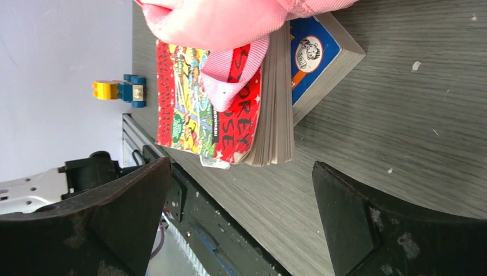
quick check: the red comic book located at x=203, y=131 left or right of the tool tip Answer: left
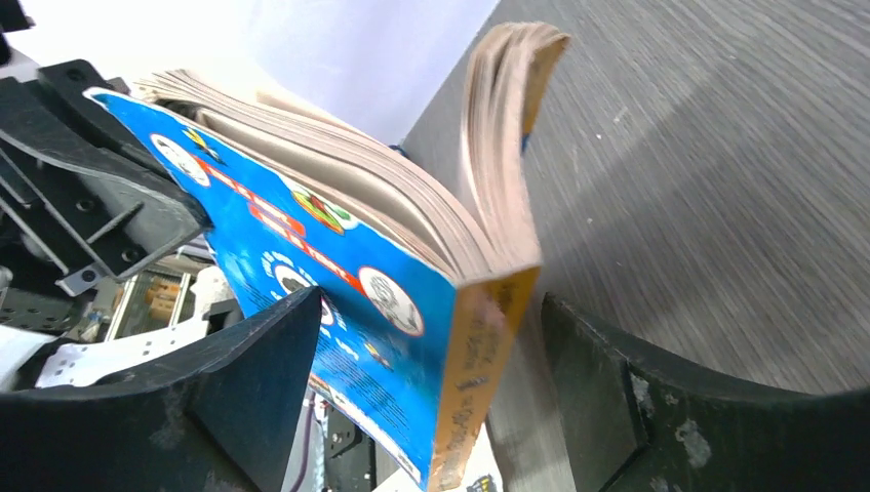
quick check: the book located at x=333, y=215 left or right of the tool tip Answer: left
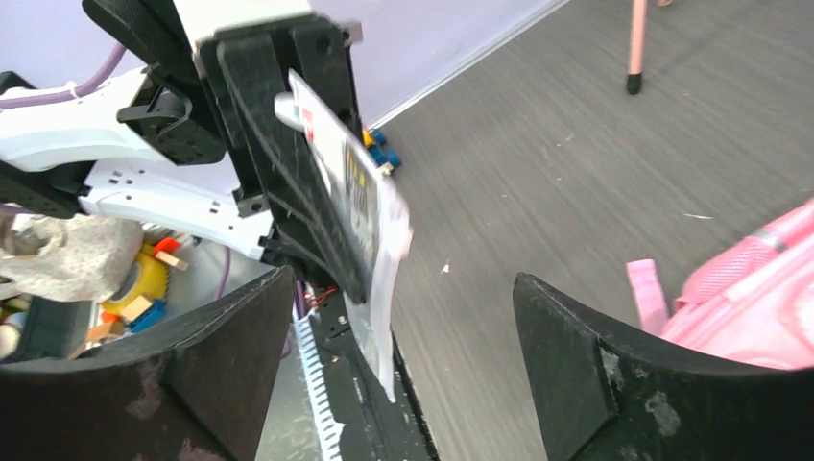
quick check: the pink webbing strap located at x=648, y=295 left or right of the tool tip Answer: right
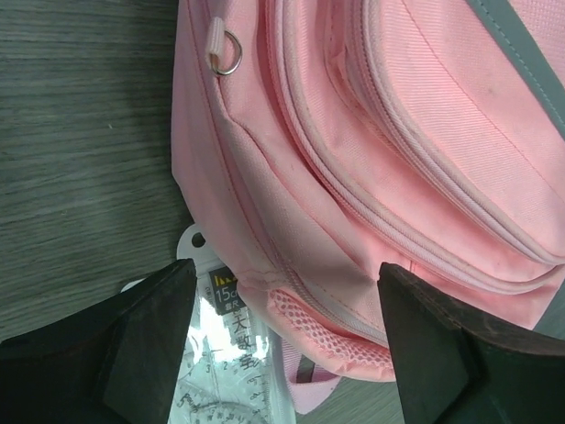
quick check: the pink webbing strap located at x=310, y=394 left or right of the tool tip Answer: right
